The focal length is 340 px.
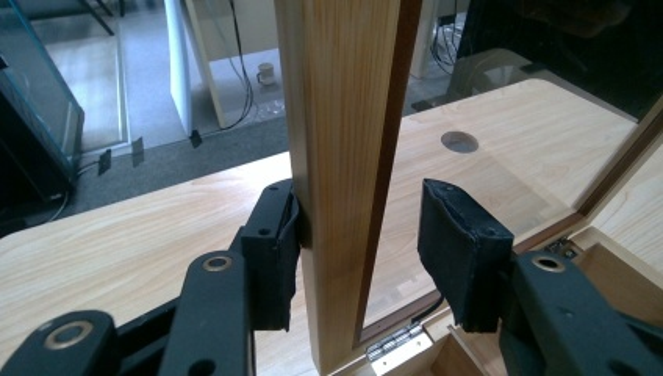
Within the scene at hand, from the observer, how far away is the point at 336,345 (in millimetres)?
168

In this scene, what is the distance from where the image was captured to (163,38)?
2.50 metres

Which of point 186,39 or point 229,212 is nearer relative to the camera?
point 229,212

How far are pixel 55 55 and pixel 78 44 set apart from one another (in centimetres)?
20.0

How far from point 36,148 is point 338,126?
1375mm

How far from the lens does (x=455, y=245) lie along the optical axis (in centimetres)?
8.2

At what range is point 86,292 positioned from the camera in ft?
1.00

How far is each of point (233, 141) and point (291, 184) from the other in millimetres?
1558

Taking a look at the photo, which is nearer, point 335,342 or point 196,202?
point 335,342

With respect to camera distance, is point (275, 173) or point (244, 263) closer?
point (244, 263)

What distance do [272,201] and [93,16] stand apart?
133.28 inches

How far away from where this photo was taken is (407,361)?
193mm

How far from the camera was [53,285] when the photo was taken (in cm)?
31.0

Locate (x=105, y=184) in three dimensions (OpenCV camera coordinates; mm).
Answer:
(-919, -17, 1371)

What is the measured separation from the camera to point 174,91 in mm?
1737

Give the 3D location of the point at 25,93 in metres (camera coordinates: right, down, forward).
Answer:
(-1.043, -0.323, 1.149)

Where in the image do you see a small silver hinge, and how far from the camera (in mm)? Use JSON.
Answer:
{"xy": [396, 345], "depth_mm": 197}

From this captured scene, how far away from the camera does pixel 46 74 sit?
1.37m
